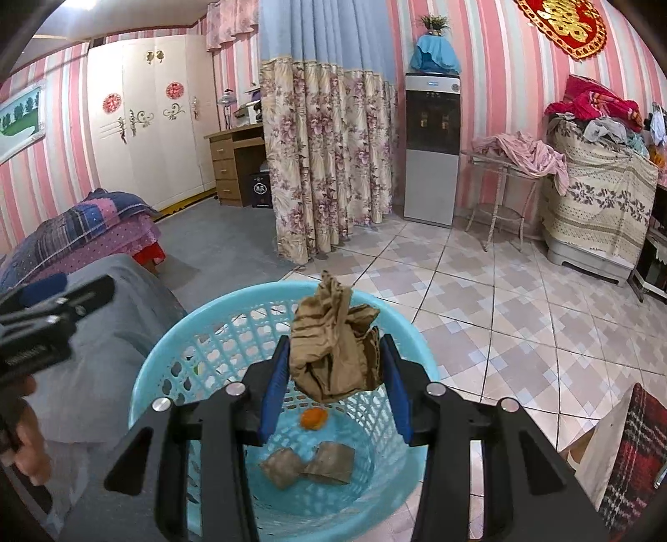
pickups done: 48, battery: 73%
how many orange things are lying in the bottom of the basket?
just one
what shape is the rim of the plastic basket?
round
What's the distance from my viewpoint to the point at (x=256, y=212)? Use mm. Number only.
2055
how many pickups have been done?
48 pickups
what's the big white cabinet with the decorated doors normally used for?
it's normally used for storing clothes and other household things.
